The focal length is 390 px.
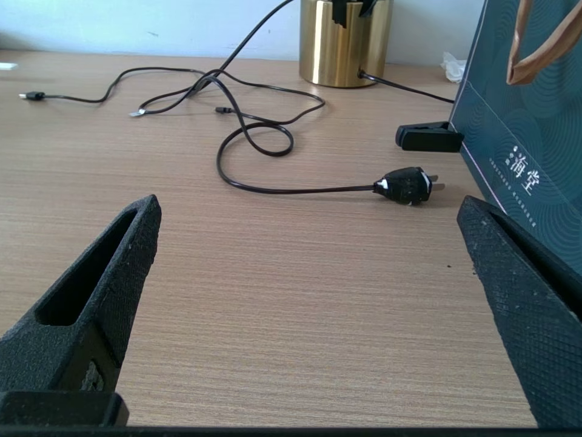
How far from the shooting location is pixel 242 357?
20.4 cm

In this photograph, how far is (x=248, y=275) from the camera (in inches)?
9.85

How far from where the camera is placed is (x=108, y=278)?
0.082 m

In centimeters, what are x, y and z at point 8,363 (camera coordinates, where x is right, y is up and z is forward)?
(-4.7, -2.4, 6.3)

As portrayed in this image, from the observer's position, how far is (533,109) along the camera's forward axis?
0.867ft

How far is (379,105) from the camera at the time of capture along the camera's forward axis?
18.45 inches

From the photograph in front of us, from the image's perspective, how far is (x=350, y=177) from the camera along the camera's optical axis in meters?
0.344

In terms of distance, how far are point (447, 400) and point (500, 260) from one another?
12.0cm

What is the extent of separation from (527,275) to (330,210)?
0.719ft

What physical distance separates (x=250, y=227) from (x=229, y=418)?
0.138 m

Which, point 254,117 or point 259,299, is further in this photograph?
point 254,117

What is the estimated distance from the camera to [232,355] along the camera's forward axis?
20.5 centimetres

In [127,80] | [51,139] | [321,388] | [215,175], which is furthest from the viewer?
[127,80]

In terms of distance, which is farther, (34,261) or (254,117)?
(254,117)

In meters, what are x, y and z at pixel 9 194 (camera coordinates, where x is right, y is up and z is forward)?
(-0.231, 0.020, 0.310)

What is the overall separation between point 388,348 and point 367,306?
0.029 metres

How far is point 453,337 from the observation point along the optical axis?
0.218 m

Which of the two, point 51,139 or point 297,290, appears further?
point 51,139

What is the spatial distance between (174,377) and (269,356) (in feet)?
0.160

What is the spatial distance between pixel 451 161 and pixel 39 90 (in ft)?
1.610

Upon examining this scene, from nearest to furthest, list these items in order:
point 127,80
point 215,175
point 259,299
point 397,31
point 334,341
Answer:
1. point 334,341
2. point 259,299
3. point 215,175
4. point 127,80
5. point 397,31

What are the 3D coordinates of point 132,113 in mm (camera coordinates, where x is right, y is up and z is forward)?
(-180, 118, 436)

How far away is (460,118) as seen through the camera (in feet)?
1.257
